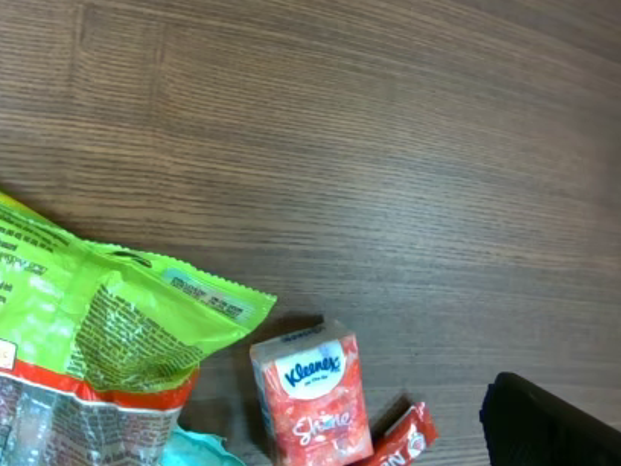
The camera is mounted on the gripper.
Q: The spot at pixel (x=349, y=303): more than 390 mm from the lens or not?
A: No.
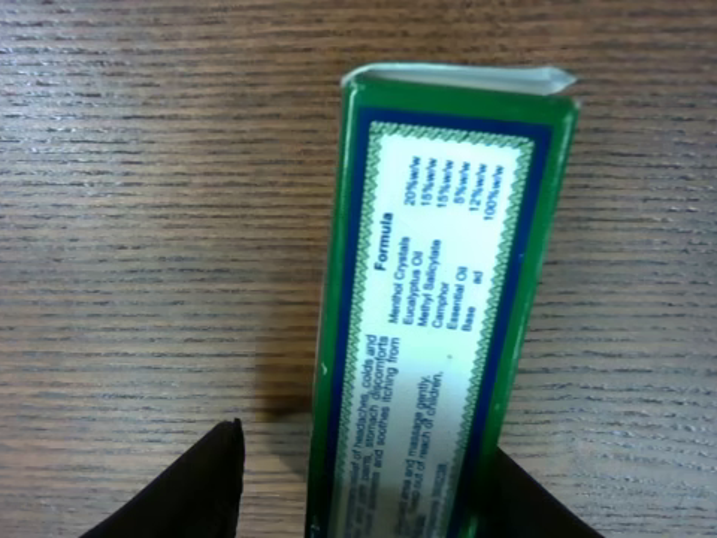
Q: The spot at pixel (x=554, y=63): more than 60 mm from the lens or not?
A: Yes.
